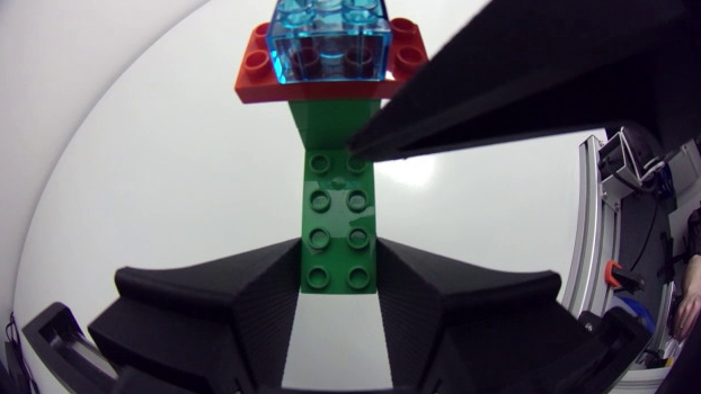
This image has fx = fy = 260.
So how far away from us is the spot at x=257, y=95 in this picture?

0.066 m

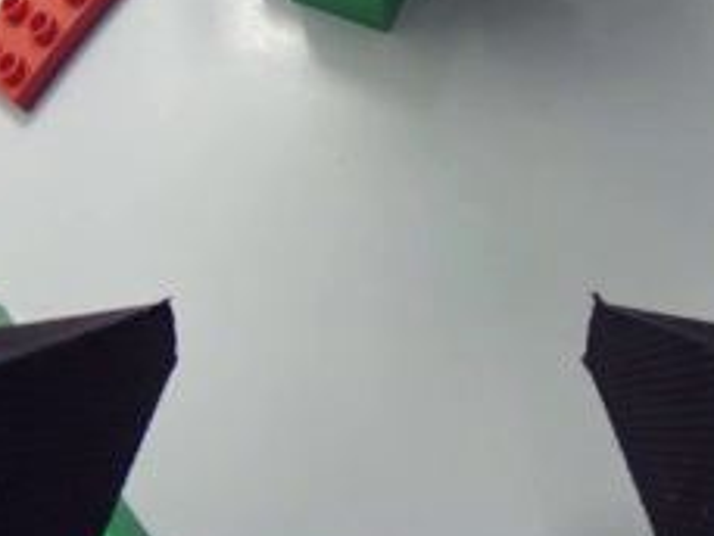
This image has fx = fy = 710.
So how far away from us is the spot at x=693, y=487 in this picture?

0.078 m

